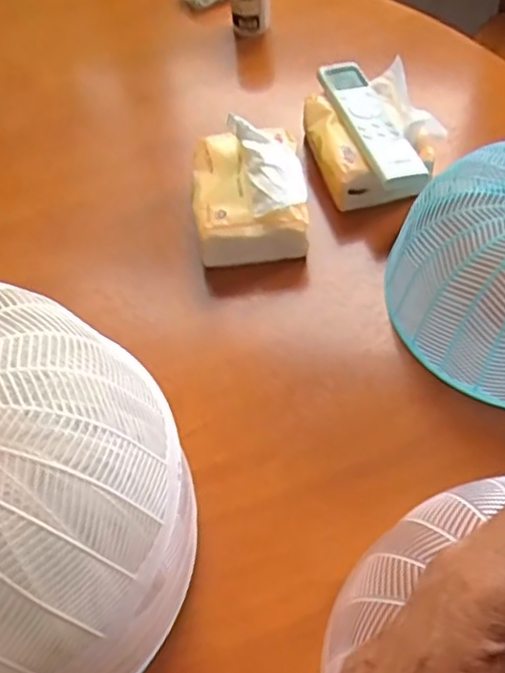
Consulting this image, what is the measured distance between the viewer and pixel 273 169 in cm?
58.2

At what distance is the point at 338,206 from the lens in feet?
2.102

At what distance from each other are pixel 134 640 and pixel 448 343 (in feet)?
1.009

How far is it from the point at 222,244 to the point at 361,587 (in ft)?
1.047

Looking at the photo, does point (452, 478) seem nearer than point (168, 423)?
No

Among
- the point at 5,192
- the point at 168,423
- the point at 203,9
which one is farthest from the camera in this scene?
the point at 203,9

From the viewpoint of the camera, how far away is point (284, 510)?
0.481 metres

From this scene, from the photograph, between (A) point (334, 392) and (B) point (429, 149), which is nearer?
(A) point (334, 392)

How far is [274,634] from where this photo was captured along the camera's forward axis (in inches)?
17.37

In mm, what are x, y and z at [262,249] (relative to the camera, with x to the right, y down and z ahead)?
(9, -77, 594)

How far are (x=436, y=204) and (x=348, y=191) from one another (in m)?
0.111

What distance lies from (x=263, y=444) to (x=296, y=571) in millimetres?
98

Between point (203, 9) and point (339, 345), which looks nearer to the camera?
point (339, 345)

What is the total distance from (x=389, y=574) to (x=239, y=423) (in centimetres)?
18.5

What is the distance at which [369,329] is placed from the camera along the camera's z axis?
1.831 feet

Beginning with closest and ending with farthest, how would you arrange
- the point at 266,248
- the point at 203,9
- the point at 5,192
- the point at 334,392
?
the point at 334,392 → the point at 266,248 → the point at 5,192 → the point at 203,9

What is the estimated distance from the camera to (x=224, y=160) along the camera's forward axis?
624 mm

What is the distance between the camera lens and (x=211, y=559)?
0.464m

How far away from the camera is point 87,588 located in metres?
0.336

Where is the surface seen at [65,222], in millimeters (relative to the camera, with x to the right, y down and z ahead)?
(-182, -111, 659)

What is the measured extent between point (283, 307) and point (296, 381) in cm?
7.7

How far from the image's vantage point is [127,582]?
0.348m

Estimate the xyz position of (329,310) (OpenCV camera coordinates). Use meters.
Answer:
(0.066, -0.022, 0.571)
